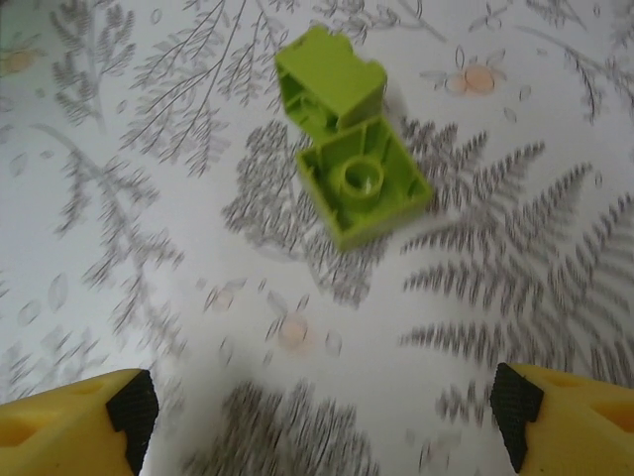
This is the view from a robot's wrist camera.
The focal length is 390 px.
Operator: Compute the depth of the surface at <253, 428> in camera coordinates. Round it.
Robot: 12 cm
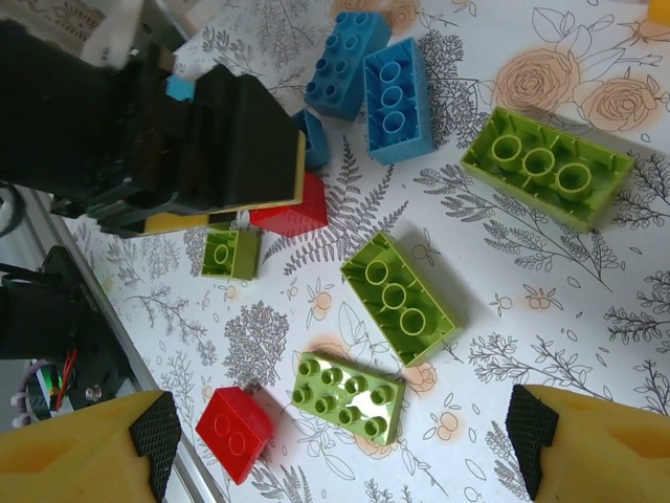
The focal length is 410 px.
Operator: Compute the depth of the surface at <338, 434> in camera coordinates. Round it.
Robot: 23 cm
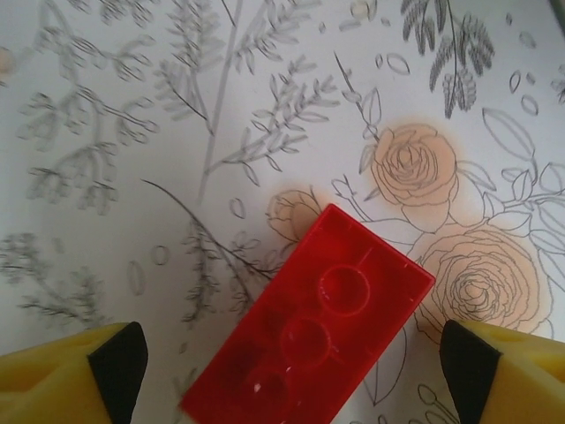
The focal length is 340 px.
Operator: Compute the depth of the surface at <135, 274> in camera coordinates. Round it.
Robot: 11 cm
